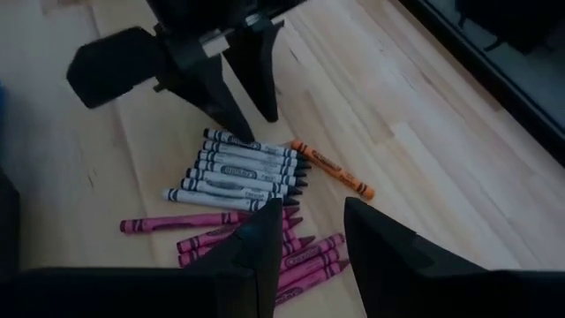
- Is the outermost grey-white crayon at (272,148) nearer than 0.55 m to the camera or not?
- Yep.
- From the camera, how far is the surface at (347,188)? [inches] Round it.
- About 10 in.
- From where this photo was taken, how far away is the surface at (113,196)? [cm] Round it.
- The surface at (113,196) sits about 21 cm away.
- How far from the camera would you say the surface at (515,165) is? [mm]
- 288 mm, roughly.
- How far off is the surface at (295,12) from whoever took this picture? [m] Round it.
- The depth is 0.36 m.
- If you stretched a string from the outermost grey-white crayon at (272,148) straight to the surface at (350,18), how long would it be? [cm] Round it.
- The distance is about 24 cm.
